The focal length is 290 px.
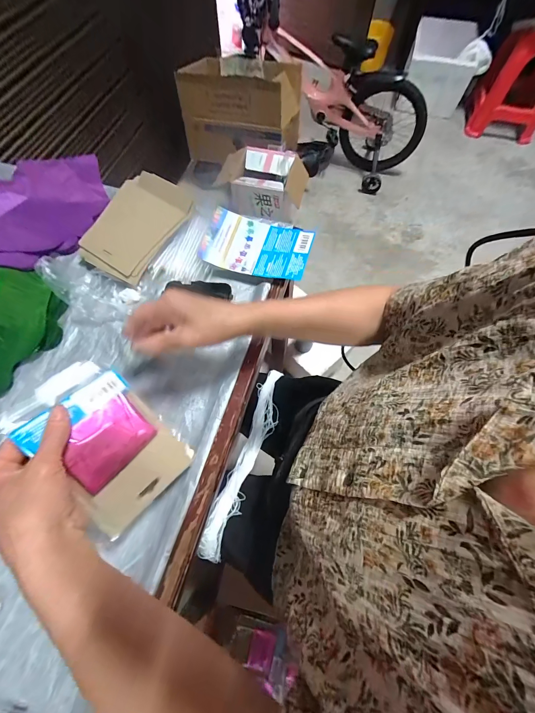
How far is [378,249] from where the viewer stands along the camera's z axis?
149.3 cm

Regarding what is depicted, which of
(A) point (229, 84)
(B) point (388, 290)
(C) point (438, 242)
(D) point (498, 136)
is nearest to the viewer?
(B) point (388, 290)

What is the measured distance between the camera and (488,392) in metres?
0.204

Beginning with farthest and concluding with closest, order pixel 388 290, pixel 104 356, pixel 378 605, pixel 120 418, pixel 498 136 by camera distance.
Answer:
pixel 498 136 → pixel 104 356 → pixel 388 290 → pixel 120 418 → pixel 378 605

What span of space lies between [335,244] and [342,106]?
758mm

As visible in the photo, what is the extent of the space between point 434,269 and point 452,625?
1595 mm

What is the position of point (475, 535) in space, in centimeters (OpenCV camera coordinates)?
(11.8, 10.2, 16.4)

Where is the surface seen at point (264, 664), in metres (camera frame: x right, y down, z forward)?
(-0.009, 0.852, 0.798)

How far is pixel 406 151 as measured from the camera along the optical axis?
5.558ft

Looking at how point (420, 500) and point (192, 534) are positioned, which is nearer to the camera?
point (420, 500)

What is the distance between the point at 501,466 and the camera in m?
0.160

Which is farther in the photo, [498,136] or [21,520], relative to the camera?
[498,136]

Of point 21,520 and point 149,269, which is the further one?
point 149,269

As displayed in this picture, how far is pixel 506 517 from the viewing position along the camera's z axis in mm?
148

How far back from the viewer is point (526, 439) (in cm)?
15.6

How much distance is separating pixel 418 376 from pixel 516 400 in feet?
0.335

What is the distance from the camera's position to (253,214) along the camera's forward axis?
1.324 meters

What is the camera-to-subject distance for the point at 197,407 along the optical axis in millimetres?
414

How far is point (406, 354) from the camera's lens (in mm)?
339

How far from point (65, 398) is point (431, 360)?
1.231 ft

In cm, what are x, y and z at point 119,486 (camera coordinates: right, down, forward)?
(-16.7, 14.7, 32.6)

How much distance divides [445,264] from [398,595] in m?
1.649

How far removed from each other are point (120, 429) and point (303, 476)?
223mm
